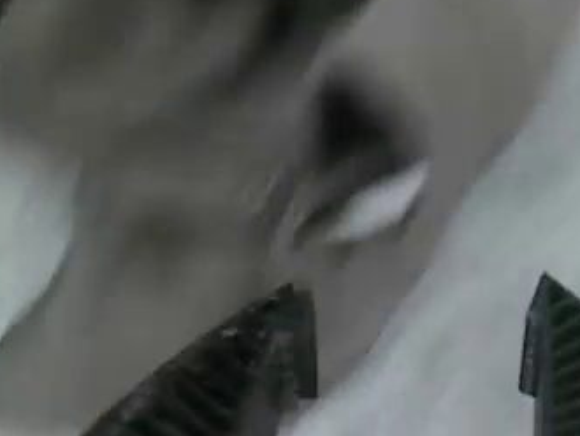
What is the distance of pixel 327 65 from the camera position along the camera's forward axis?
174mm

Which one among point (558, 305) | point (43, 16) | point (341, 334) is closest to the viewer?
point (558, 305)

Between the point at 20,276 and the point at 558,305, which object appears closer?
the point at 558,305

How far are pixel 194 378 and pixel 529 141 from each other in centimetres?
10.7

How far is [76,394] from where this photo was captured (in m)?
0.197

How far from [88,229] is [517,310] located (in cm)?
10.5

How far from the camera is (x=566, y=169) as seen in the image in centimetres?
18.5

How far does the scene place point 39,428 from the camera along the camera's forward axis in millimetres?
200

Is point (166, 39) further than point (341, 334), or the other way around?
point (341, 334)

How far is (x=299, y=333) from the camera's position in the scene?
0.412 feet

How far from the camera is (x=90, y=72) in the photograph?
17.5 cm

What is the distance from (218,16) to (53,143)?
0.149 feet

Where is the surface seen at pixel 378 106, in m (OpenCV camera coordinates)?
(0.020, -0.025, 0.178)

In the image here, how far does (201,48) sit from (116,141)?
28mm

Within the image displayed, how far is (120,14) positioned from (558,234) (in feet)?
0.369

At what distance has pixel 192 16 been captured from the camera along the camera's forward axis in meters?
0.172

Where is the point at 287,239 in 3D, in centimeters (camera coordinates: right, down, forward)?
(-0.1, 0.5, 18.8)

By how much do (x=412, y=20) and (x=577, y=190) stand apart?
58mm

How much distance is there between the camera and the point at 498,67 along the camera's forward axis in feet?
0.578

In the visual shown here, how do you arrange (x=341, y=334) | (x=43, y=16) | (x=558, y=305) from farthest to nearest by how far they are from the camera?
(x=341, y=334), (x=43, y=16), (x=558, y=305)

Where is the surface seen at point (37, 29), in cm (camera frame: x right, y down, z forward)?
(-5.2, -3.9, 17.1)

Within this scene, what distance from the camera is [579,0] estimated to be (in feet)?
0.565

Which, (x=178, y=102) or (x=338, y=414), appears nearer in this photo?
(x=178, y=102)
